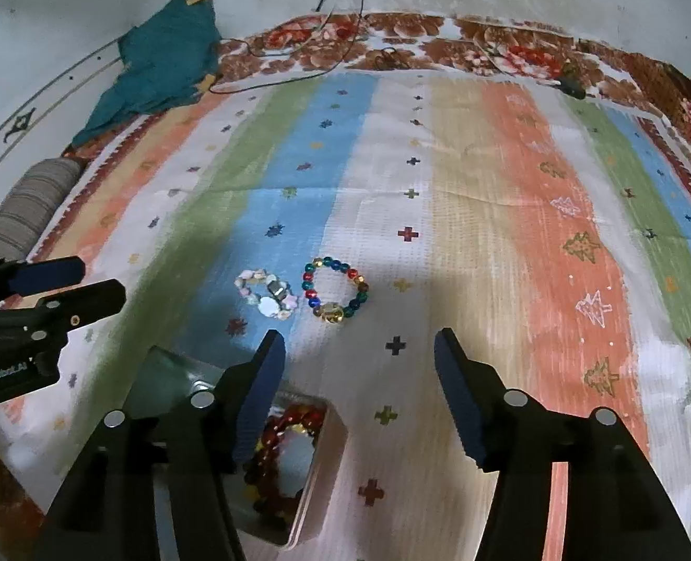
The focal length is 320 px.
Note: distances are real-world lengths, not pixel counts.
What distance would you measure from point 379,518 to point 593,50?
109.5 centimetres

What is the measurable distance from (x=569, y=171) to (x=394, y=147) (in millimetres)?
246

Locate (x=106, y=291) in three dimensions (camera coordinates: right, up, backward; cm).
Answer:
(-11.9, -0.8, -12.7)

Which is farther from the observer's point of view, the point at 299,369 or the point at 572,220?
the point at 572,220

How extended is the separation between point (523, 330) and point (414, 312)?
96 millimetres

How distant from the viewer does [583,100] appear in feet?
1.515

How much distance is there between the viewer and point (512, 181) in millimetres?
334

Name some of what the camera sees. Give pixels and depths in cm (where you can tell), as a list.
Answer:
- red bead bracelet [282, 446]
- white shell bracelet [268, 294]
- multicoloured bead bracelet [337, 296]
- metal tin [321, 483]: 15.6 cm

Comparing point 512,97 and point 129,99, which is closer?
point 512,97

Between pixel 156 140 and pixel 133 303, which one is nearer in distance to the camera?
pixel 133 303

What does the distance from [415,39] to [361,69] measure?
8.09 inches

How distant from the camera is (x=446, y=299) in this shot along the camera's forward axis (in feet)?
0.867

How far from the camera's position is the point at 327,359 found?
252 millimetres

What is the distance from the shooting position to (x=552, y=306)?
24.4 centimetres

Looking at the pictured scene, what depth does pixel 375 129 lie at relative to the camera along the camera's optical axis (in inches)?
17.05

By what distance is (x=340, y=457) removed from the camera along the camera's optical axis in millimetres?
196

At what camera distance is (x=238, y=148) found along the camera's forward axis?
45.7 centimetres

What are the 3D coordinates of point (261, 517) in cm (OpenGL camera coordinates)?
(-6.2, -16.9, -17.7)
